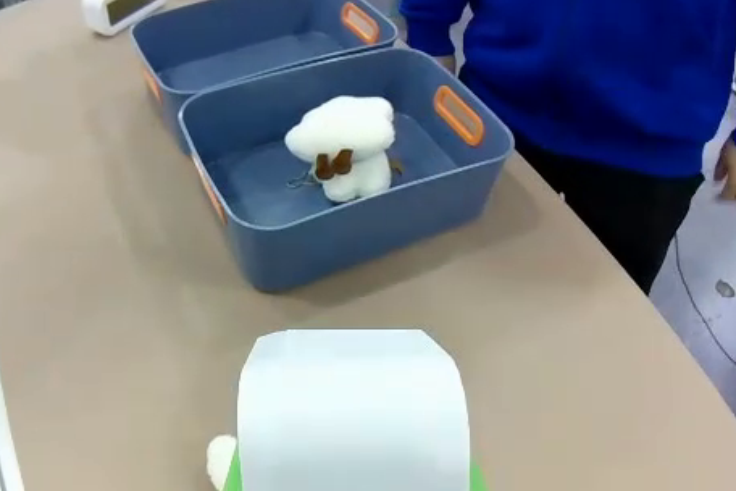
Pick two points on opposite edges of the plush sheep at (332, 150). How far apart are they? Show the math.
Actual size ≈ 8.8 cm
Edge pixels: (289, 150), (386, 150)
Apparent size = 386 - 289 = 97 px
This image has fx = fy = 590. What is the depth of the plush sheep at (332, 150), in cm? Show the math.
Distance = focal length × actual size / apparent size = 590 × 8.8 / 97 = 53.5 cm
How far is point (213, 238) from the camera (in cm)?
55.2
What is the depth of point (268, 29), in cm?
71.3
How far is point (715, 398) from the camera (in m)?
0.478
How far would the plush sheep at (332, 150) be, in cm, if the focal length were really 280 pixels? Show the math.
Distance = focal length × actual size / apparent size = 280 × 8.8 / 97 = 25.4 cm
